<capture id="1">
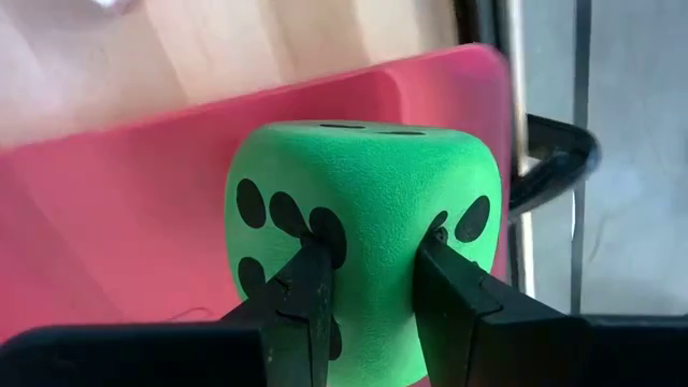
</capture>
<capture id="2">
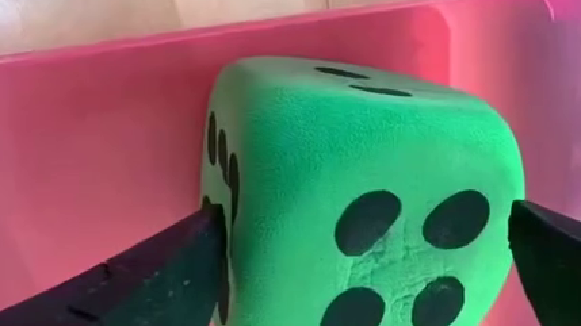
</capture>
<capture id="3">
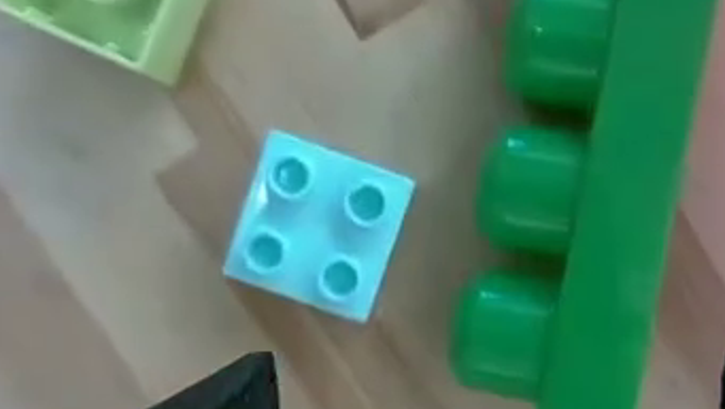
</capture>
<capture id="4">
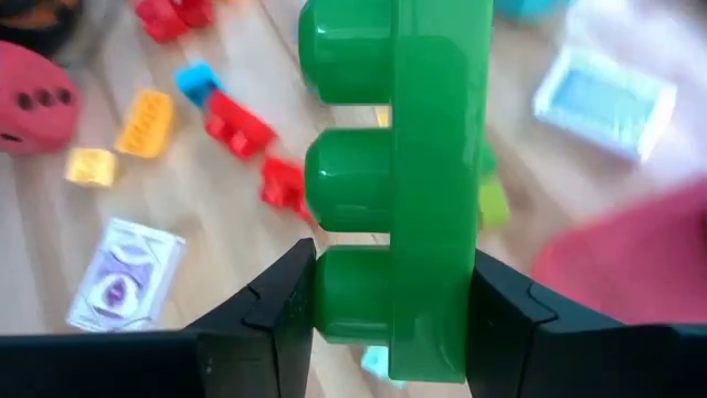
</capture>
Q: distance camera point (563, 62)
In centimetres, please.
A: 30.4 cm
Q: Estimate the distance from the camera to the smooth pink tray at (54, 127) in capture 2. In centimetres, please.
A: 14.6 cm
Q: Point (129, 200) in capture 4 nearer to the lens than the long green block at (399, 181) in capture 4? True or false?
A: false
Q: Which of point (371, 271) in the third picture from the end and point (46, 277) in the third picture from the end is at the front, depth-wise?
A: point (371, 271) in the third picture from the end
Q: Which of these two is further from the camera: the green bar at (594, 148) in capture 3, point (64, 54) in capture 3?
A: point (64, 54) in capture 3
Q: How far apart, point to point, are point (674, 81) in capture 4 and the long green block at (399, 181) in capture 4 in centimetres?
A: 36.4 cm
